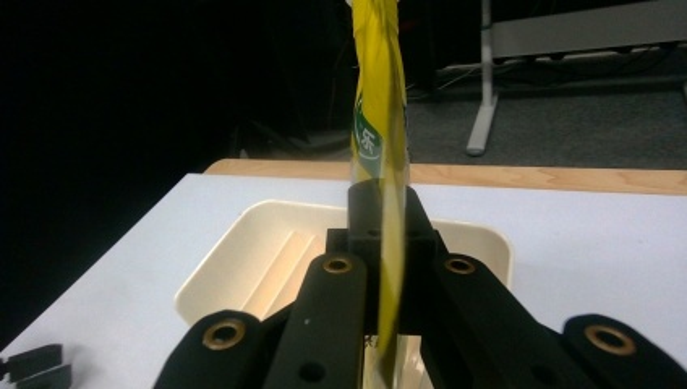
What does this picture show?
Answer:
It shows a black gripper holding a yellow packet over a cream tray on a white table.
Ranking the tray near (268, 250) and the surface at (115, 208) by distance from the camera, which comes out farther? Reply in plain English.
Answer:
The surface at (115, 208), I'd say.
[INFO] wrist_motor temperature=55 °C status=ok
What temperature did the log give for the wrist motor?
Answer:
The log gave a wrist motor temperature of 55 °C.
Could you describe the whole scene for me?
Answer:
A black gripper holds a thin yellow packet upright, seen nearly edge-on, above a cream-coloured tray on a white tabletop with a wooden edge. Another black object sits at the lower left corner of the view. Behind the table are a grey floor, a pale metal leg or stand and a dark area on the left.
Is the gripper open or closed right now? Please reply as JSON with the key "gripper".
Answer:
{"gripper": "closed"}
